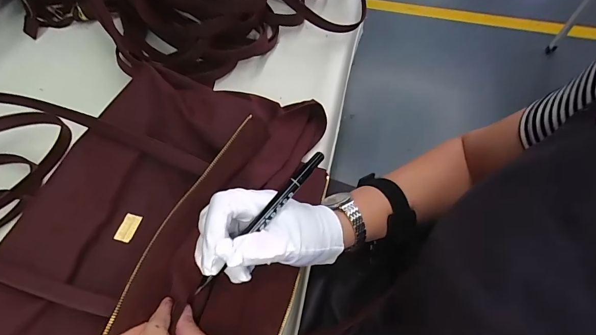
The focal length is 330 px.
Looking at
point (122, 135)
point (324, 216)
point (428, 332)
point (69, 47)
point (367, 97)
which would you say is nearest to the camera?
point (428, 332)

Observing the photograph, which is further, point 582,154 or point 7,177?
point 7,177

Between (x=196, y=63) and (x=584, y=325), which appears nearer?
(x=584, y=325)

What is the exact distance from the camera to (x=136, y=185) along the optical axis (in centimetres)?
34.1

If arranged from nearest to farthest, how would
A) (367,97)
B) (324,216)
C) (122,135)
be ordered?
(324,216) < (122,135) < (367,97)

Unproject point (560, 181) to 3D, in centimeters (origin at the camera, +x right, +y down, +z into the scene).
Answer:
(15.2, 0.8, 19.0)

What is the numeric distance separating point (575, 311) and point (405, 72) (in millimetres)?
1725

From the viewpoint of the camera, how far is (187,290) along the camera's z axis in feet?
0.935

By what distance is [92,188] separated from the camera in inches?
13.07

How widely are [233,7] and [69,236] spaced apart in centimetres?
32.8

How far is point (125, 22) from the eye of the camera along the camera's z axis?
0.520 metres

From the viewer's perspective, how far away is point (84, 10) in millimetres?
509

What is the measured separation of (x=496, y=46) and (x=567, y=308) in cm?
180.5

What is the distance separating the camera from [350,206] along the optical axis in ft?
1.017

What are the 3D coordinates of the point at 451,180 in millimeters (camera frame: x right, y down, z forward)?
(164, 14, 350)

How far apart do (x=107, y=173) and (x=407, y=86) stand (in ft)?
5.564

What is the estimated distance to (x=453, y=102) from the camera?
179.5 centimetres

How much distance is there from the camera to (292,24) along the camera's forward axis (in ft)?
1.641

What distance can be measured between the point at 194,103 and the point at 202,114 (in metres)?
0.016

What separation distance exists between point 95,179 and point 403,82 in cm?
167.2

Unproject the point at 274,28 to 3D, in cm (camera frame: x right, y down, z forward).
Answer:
(-3.6, -21.5, 50.8)

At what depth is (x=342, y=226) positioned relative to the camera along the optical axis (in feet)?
0.996

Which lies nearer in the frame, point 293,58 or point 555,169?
point 555,169
